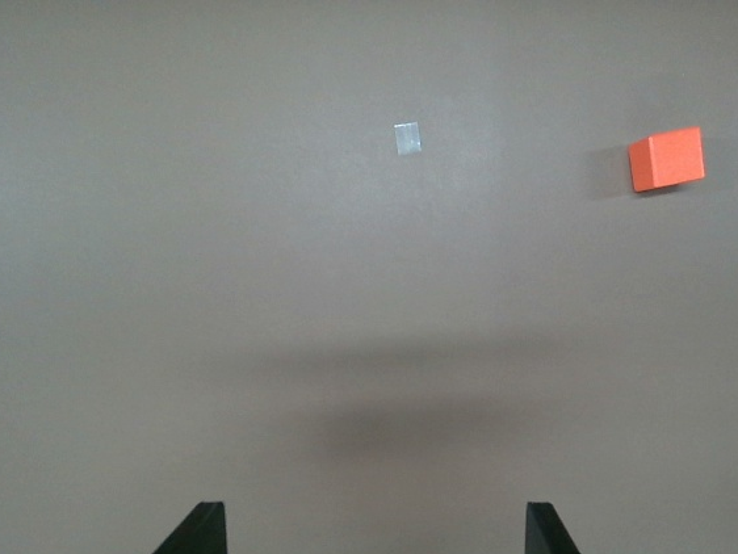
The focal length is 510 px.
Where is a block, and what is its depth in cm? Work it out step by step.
Location: (666, 158)
Opposite edges: (662, 133), (672, 184)
Size in the image = √((672 − 662)² + (184 − 133)²) = 52 px
Actual size ≈ 4.8 cm
Distance from the camera = focal length × actual size / size in the image = 510 × 4.8 / 52 = 47.1 cm
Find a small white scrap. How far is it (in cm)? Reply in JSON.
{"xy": [407, 131], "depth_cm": 52.2}
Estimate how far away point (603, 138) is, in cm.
52.3
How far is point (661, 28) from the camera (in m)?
0.506
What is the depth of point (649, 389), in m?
0.566
